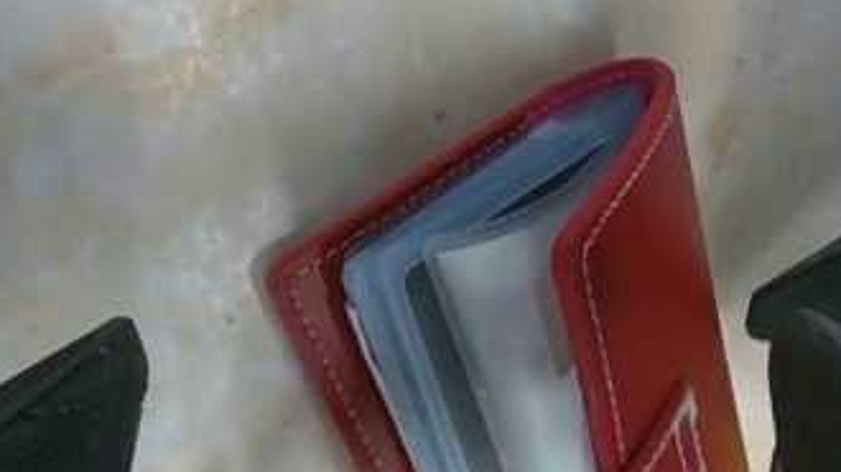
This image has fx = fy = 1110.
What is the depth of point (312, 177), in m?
0.187
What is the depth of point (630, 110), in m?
0.201
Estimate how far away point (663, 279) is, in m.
0.180
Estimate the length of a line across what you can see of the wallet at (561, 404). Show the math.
Physical size ≈ 7.3 cm
Endpoints: (331, 424), (730, 390)
Size in the image = √((730 − 331)² + (424 − 390)²) = 400 px
